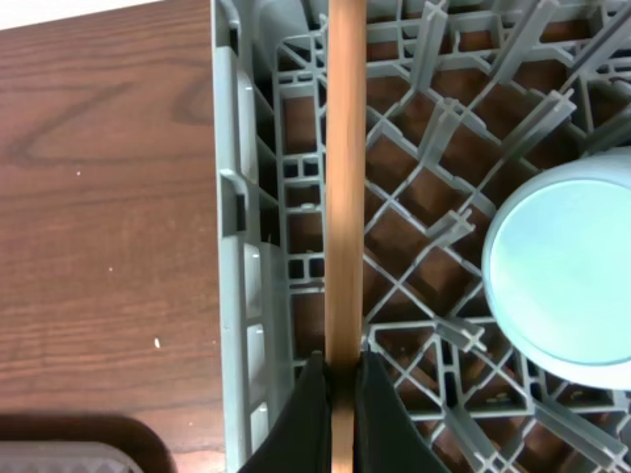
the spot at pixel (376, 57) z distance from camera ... 11 inches.
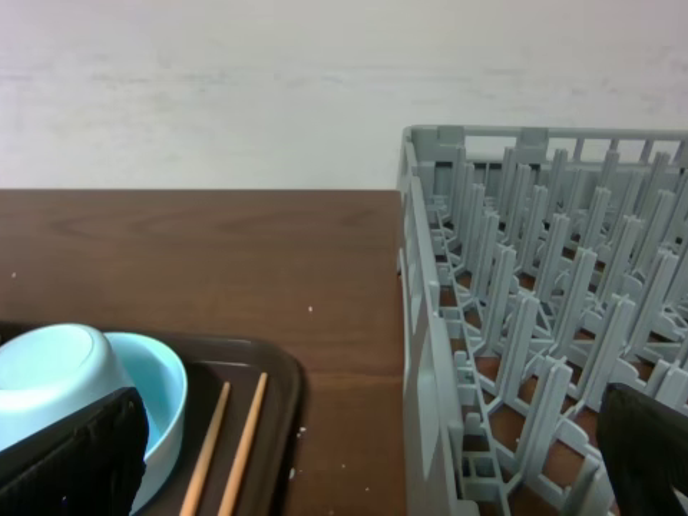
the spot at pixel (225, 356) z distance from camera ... 14 inches.
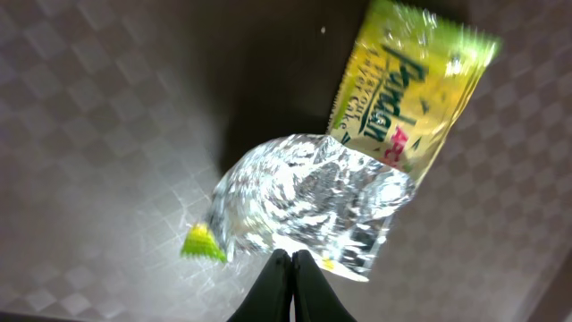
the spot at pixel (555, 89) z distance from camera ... 6 inches.
